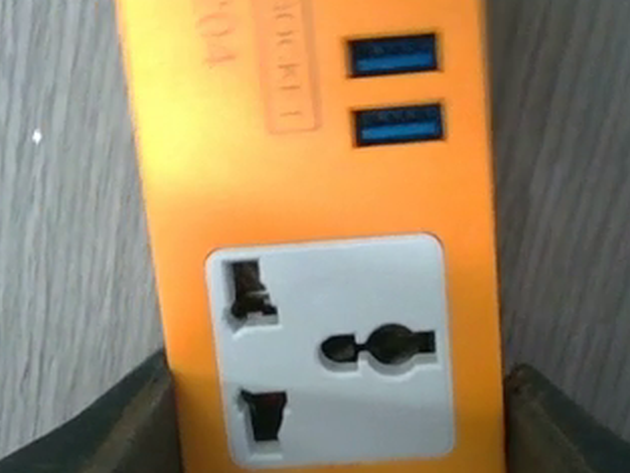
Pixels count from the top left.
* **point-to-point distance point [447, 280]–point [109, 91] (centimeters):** 7.5
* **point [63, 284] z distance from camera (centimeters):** 16.3
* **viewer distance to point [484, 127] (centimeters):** 10.7
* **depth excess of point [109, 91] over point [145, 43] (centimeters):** 4.5
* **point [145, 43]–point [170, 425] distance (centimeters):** 4.9
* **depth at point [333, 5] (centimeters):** 10.6
